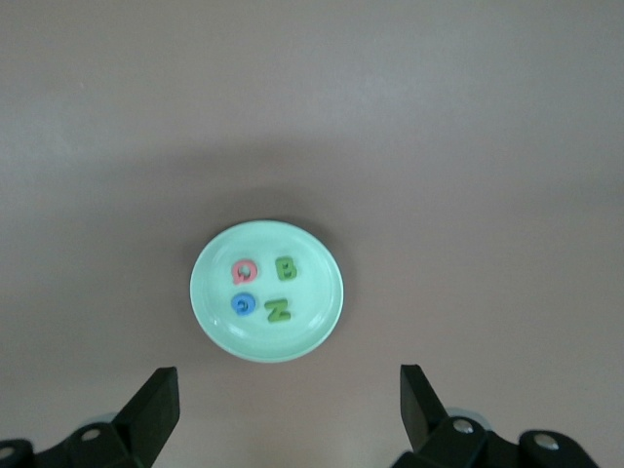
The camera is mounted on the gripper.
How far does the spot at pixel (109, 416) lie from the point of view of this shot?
About 22.4in
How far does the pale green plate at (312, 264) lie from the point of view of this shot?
About 19.6in
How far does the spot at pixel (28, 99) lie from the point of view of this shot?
About 17.6in
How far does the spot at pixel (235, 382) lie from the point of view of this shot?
About 21.8in
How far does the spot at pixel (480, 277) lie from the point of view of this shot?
About 20.0in
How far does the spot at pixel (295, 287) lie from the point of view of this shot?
About 20.0in
